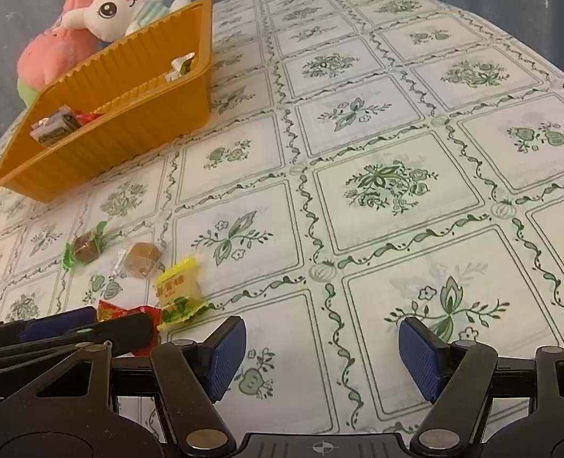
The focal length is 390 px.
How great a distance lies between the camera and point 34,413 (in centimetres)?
5.8

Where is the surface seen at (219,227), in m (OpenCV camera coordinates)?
(-0.040, -0.001, 0.252)

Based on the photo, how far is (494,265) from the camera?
16.7cm

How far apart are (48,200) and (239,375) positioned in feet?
1.060

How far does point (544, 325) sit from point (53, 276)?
33.9cm

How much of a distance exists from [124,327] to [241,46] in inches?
14.92

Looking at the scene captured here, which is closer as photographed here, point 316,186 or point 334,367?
point 334,367

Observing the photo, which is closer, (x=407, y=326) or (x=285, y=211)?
(x=407, y=326)

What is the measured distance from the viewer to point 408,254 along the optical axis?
0.622ft

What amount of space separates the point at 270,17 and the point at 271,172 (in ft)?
1.102

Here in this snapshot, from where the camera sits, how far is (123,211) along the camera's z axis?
0.308m

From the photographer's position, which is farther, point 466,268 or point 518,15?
point 518,15

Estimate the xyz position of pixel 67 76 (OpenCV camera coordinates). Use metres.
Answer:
(-0.292, -0.202, 0.448)

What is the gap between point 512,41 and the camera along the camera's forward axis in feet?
0.921

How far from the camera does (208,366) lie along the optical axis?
96 mm

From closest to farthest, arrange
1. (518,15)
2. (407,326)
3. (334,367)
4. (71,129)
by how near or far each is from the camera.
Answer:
(407,326) → (334,367) → (71,129) → (518,15)

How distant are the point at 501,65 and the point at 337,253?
21.0cm

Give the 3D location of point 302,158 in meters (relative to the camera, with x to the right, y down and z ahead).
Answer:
(0.014, -0.048, 0.268)

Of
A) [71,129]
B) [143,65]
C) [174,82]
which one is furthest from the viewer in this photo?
[143,65]

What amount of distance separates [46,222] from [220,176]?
8.23 inches

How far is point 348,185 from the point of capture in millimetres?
236

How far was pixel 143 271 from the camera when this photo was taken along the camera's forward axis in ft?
0.794

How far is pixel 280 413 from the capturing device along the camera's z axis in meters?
0.161
